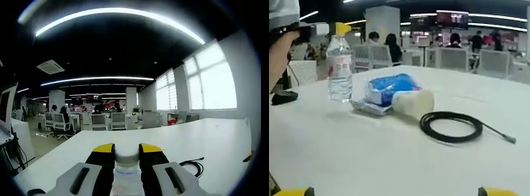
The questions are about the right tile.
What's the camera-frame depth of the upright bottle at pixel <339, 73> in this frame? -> 39.6 cm
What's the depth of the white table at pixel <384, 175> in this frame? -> 24.3 cm
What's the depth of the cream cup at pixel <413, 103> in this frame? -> 38.6 cm
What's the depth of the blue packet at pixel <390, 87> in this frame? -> 47.2 cm
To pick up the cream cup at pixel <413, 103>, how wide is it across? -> 6.4 cm
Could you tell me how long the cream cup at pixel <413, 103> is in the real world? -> 9.6 cm
